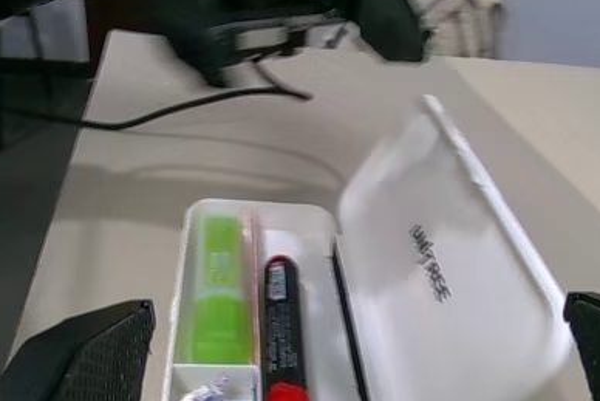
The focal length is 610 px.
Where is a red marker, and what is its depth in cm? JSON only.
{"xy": [285, 377], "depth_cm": 26.2}
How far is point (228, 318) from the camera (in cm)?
28.4
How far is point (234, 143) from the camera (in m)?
0.449
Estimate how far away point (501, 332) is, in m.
0.212
